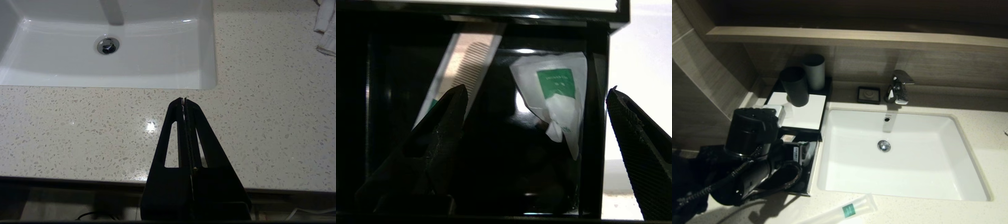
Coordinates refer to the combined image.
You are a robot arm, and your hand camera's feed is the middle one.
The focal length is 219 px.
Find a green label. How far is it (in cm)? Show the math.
Location: (555, 91)
Edge pixels: (540, 84), (574, 83)
Span in the image = √((574 − 540)² + (84 − 83)²) = 34 px
Physical span ≈ 2.9 cm
Distance = focal length × physical span / span in the image = 219 × 2.9 / 34 = 18.7 cm
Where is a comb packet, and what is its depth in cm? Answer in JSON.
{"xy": [468, 61], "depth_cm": 19.2}
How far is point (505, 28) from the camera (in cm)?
19.4
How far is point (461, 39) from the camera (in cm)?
18.9
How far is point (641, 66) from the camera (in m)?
0.371
